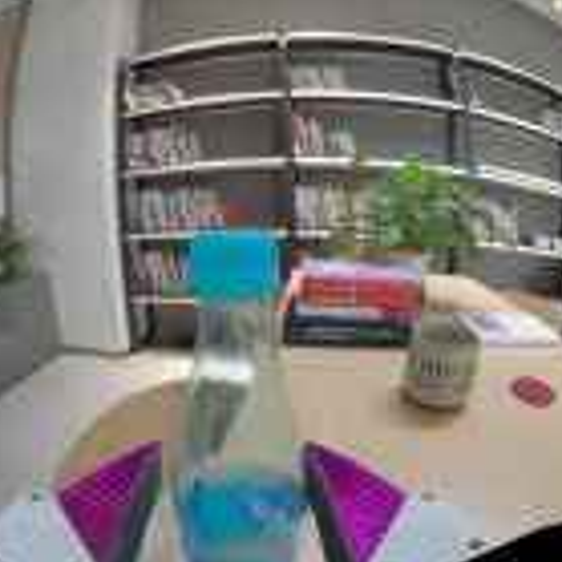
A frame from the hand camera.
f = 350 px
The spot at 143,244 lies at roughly 7.9 feet from the camera.
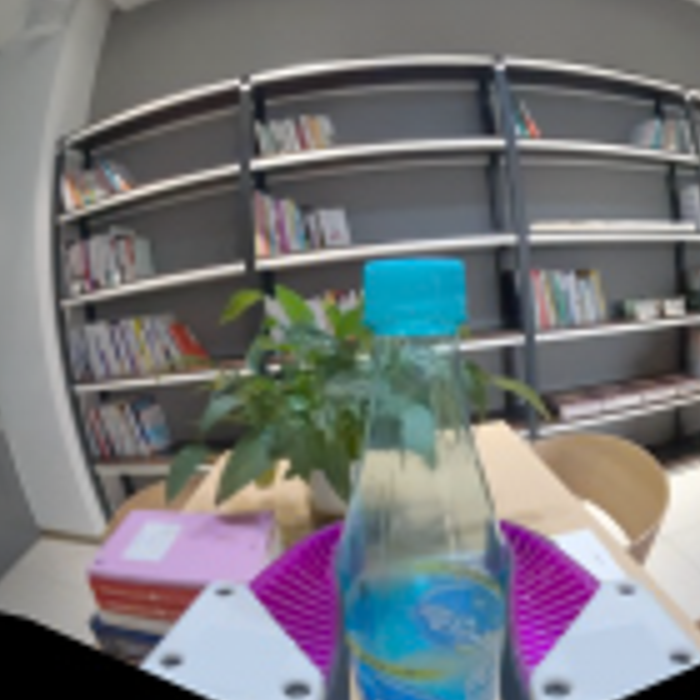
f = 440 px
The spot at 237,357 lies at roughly 6.7 feet from the camera.
